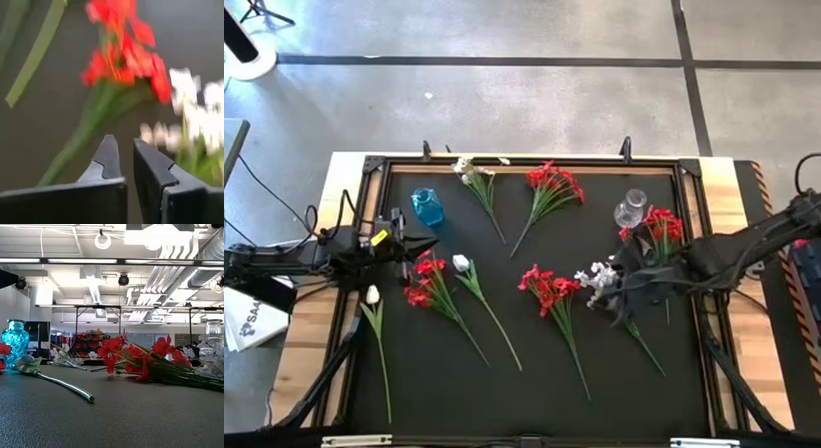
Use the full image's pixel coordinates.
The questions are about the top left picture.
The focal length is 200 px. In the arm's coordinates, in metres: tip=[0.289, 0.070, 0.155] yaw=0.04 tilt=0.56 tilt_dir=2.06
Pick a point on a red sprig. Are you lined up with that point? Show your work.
Red sprig: pixel (122, 53)
Going straight down, the gripper lands at: (158, 142)
Error right in the image ≈ -0.040 m
Error up in the image ≈ 0.113 m
Image right, in the arm's axes = (cos(yaw), sin(yaw)) = (cos(0.04), sin(0.04)) = (0.999, 0.040)
Image up, in the arm's axes = (-sin(yaw), cos(yaw)) = (-0.040, 0.999)
Move = error right · image right + error up · image up = -0.040 · (0.999, 0.040) + 0.113 · (-0.040, 0.999) = (-0.044, 0.111) m
Target = tip + move = (0.289, 0.070) + (-0.044, 0.111) = (0.245, 0.181) m
Length of the move = √((-0.044)² + 0.111²) = 0.119 m
Lined up (within 0.02 m)? 0.119 ≥ 0.02, so no
